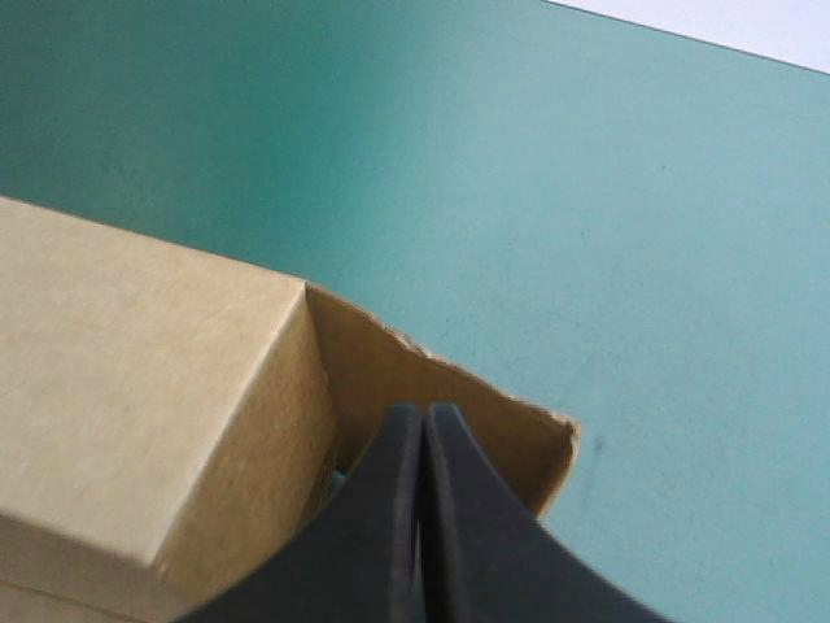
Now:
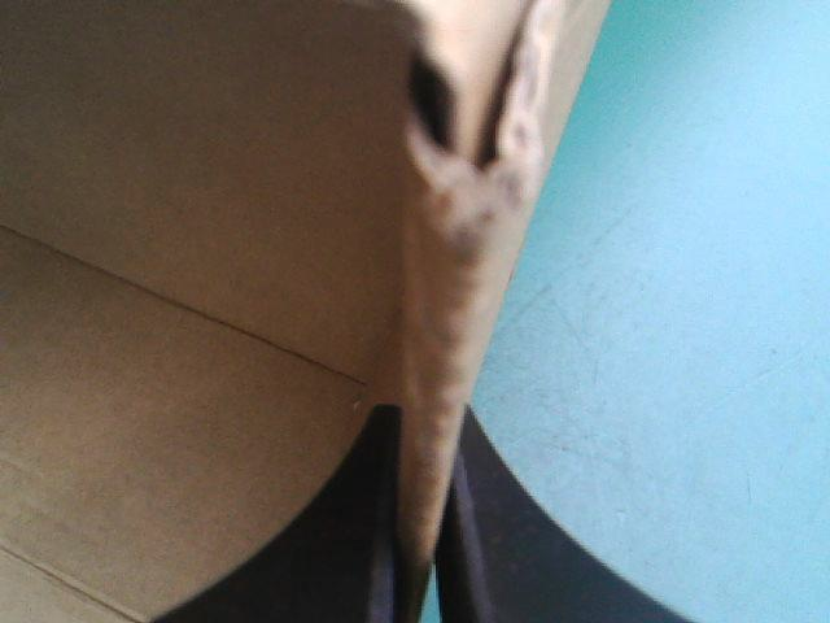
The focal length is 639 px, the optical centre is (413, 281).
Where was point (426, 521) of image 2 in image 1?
moved
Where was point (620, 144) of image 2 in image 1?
[340, 215]
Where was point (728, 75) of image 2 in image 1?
[397, 143]
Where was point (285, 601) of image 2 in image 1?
on the gripper
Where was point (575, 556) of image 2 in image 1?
on the gripper
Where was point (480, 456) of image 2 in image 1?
on the gripper
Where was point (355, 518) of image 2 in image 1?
on the gripper
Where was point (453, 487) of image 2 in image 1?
on the gripper
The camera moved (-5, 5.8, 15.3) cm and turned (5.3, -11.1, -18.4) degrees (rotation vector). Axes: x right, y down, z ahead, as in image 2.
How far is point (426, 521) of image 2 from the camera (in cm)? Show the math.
In image 1: it moved, so can't triangulate
Depth by eye ≈ 9.1 cm
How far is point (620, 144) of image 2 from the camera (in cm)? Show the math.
In image 1: (340, 215)
Lens distortion: small
With the camera's turn undone = (340, 215) rotated by (-5.3, 11.1, 18.4) degrees = (477, 274)
Disparity in x = 477 − 620 = -143 px
Pixels from centre = 477 − 413 = 64 px
Depth = (focal length × move right − pixels from centre × move ahead) / disparity = (639 × (-5) − 64 × 15.3) / (-143) = (-3195 − 979.2) / (-143) = -4174.2 / (-143) = 29.2 cm
